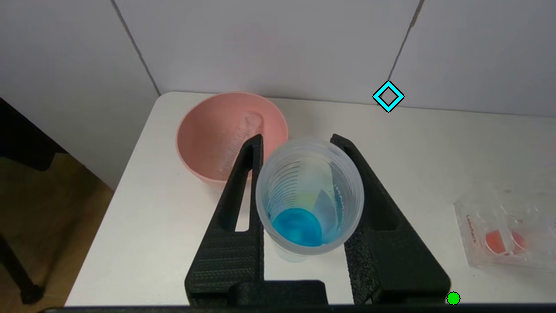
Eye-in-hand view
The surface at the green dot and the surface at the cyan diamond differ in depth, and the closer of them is the surface at the green dot.
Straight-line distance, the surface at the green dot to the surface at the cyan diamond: 0.31 metres.
